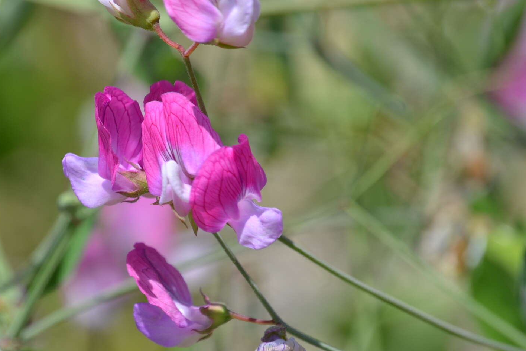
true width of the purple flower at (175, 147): 1.3 cm
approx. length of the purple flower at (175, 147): 2.0 cm
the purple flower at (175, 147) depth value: 19.0 cm
